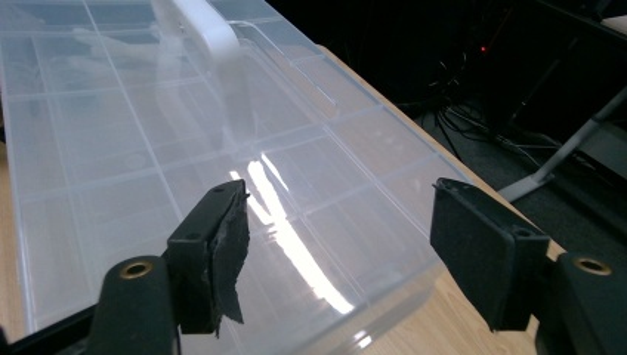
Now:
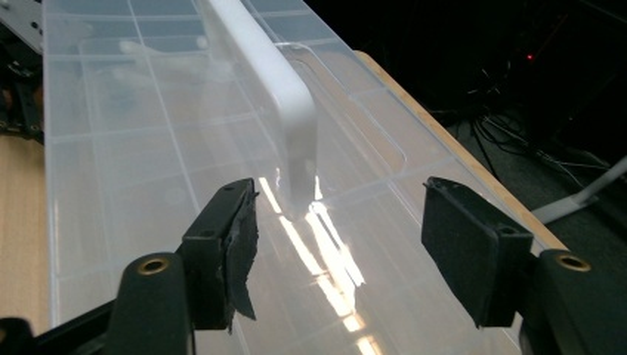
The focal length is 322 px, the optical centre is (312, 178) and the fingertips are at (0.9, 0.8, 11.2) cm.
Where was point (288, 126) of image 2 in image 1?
[219, 63]
